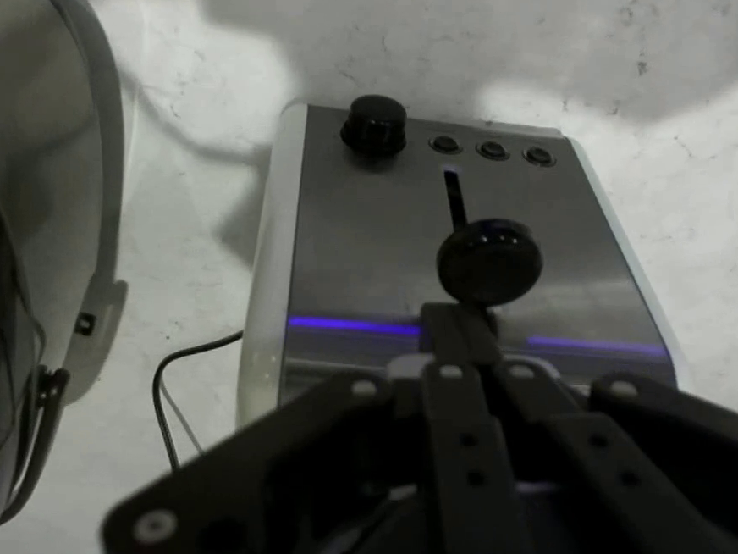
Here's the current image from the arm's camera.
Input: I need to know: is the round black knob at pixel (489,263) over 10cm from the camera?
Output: yes
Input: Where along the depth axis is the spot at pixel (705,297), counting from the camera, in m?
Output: about 0.433m
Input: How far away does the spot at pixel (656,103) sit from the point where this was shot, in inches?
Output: about 13.0in
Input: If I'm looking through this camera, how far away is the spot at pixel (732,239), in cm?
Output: about 39.7cm
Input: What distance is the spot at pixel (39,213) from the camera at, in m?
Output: about 0.221m
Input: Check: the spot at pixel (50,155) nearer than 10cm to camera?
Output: no
